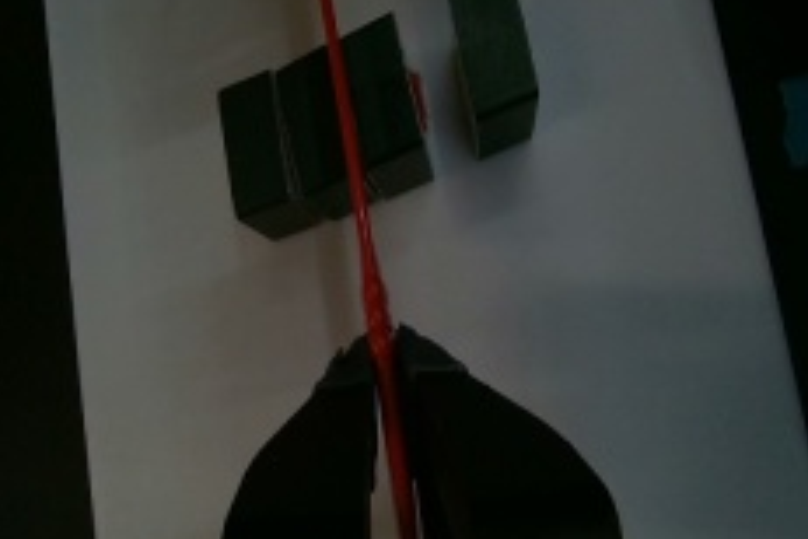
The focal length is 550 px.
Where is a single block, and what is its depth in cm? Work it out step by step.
Position in the image: (494, 57)
Endpoints: (457, 67), (529, 51)
Apparent size = sqrt((529 - 457)^2 + (67 - 51)^2) = 74 px
Actual size: about 2.3 cm
Distance = focal length * actual size / apparent size = 550 * 2.3 / 74 = 17.1 cm
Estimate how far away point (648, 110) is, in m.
0.206
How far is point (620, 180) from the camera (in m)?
0.207
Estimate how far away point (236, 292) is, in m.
0.236
